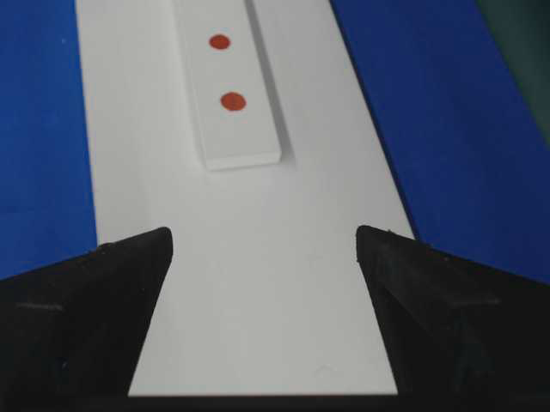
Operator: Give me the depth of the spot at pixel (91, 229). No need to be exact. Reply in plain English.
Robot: The estimated depth of the spot at pixel (91, 229) from the camera is 15 in.
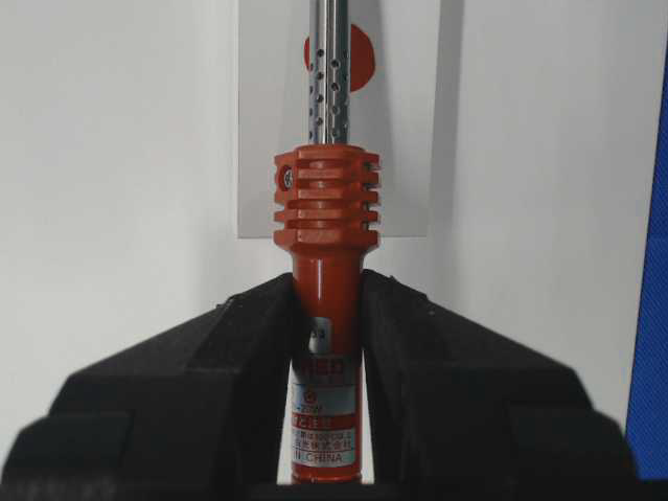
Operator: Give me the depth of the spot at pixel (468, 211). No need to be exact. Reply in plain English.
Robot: The estimated depth of the spot at pixel (468, 211) from the camera is 9 in.
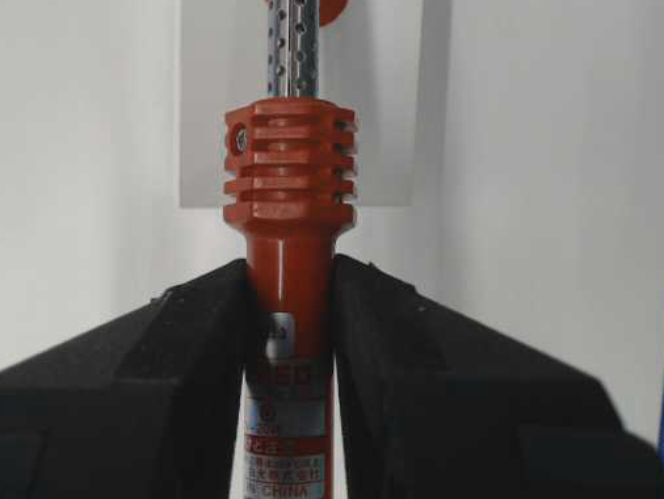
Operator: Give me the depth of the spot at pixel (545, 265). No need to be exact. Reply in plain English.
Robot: The estimated depth of the spot at pixel (545, 265) from the camera is 9 in.
